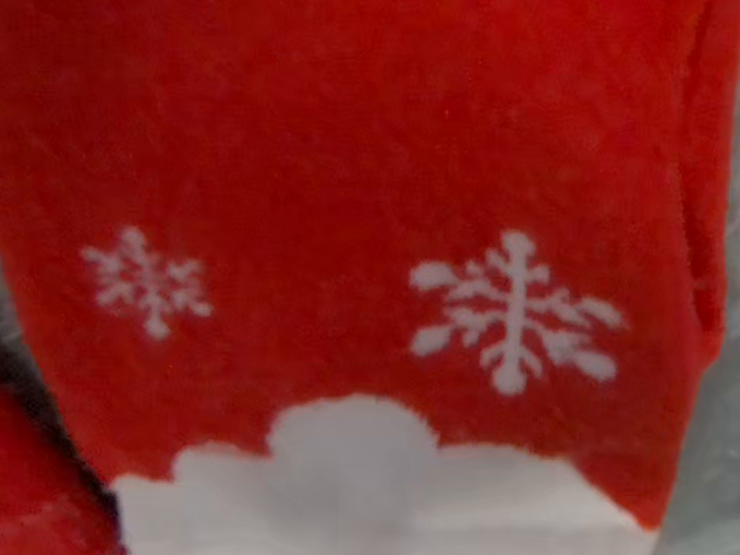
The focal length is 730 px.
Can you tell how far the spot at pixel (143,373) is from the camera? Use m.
About 0.098 meters
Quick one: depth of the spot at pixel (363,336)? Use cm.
About 8.7 centimeters
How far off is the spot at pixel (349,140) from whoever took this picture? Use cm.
About 7.6 centimeters
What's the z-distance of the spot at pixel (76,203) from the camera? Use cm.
About 8.8 centimeters
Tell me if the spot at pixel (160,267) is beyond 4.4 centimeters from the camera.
Yes
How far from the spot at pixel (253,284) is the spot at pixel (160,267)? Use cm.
About 1.0 centimeters
